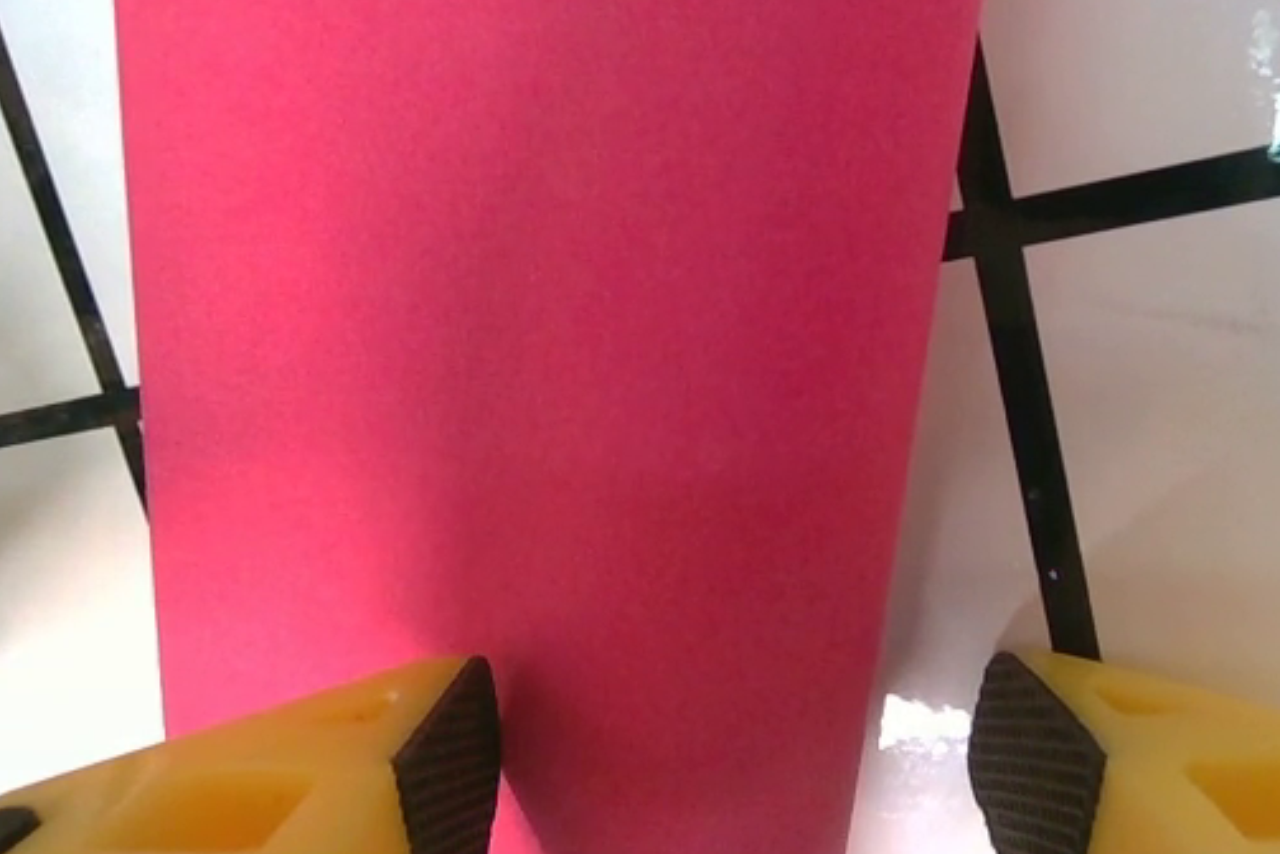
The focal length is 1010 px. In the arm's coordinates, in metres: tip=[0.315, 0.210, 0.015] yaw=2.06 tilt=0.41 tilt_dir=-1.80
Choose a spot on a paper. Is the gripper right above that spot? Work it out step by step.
Paper: at (549, 273)
Where the gripper would land: (752, 691)
Gap right in the picture ≈ -0.018 m
Gap up in the picture ≈ 0.040 m
Picture right, in the arm's axes = (cos(yaw), sin(yaw)) = (cos(2.06), sin(2.06)) = (-0.470, 0.883)
Picture up, in the arm's axes = (-sin(yaw), cos(yaw)) = (-0.883, -0.470)
Move = gap right × picture right + gap up × picture up = -0.018 × (-0.470, 0.883) + 0.040 × (-0.883, -0.470) = (-0.027, -0.035) m
New position = tip + move = (0.315, 0.210) + (-0.027, -0.035) = (0.288, 0.175) m
Distance to move = √((-0.027)² + (-0.035)²) = 0.044 m
Lined up (within 0.02 m)? 0.044 ≥ 0.02, so no
